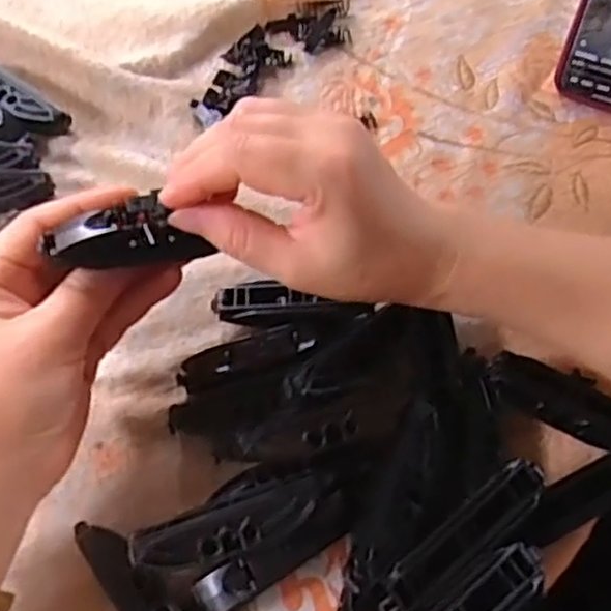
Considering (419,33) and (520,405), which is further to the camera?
(419,33)

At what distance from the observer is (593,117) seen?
0.39 meters

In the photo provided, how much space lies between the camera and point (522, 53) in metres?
0.41

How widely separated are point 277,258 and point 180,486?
0.12 metres

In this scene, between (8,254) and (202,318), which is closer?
(8,254)

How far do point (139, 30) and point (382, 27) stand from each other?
0.491 feet

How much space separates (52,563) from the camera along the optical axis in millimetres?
312

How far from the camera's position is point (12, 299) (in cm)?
28.1

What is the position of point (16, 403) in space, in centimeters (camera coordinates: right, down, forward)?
(-10.0, 3.3, 26.0)

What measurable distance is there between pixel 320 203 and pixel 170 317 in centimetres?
12.6

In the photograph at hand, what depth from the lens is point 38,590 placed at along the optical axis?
309mm

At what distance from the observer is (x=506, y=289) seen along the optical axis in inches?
11.63

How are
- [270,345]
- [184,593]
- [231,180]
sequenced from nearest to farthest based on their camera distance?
[231,180], [184,593], [270,345]

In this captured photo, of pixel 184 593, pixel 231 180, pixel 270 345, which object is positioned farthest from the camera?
pixel 270 345

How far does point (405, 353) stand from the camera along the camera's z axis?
1.066ft

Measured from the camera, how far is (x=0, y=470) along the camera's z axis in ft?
0.86

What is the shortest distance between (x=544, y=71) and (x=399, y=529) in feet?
0.92

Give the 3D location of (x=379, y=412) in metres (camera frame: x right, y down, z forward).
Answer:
(0.033, 0.047, 0.313)

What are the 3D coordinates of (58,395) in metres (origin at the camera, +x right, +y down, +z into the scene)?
(-0.089, 0.032, 0.271)

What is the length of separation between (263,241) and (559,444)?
0.17 meters

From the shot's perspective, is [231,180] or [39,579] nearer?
[231,180]

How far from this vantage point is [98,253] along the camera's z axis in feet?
0.94

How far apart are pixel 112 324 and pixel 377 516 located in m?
0.14
